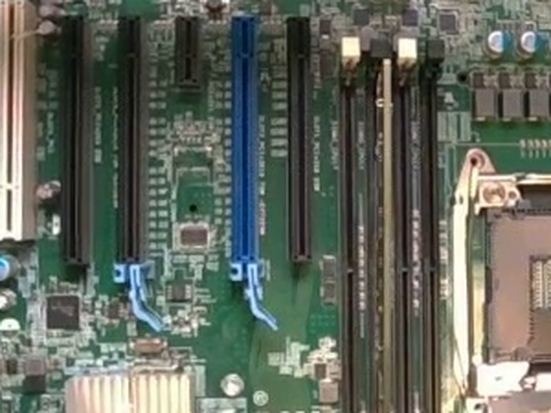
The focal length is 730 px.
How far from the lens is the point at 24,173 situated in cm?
26.4

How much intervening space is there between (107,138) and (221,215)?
0.169ft

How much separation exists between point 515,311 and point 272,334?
9.3cm

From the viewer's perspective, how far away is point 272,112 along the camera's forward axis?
0.906ft

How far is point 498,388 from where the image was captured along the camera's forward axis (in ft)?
0.883

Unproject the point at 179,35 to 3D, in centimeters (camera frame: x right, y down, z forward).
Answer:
(-3.5, -6.3, 26.9)

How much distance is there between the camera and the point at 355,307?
272 mm

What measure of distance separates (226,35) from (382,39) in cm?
6.0

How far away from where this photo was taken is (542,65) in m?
0.275

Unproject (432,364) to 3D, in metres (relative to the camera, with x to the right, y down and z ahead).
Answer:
(0.060, 0.060, 0.272)

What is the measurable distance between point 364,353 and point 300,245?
0.048 metres

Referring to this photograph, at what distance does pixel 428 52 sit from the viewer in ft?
0.842

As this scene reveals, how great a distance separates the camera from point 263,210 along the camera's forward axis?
0.276m

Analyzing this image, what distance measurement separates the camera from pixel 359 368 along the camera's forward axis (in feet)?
0.893

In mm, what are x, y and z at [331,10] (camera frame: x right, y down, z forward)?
(22, -76, 277)

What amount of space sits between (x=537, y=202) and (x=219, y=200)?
12.2 centimetres

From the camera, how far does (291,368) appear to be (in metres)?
0.275

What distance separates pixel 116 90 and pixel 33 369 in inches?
4.21
